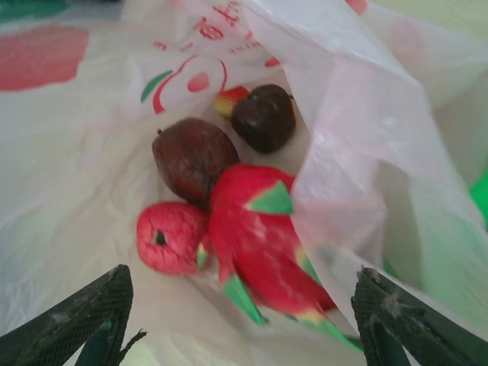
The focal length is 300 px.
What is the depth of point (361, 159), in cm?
14.8
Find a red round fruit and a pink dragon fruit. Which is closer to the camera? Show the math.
Red round fruit: at (171, 239), depth ~ 23.3 cm
Pink dragon fruit: at (263, 244), depth ~ 18.0 cm
Depths: 18.0 < 23.3
Answer: pink dragon fruit
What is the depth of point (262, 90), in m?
0.269
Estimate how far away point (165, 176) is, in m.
0.261
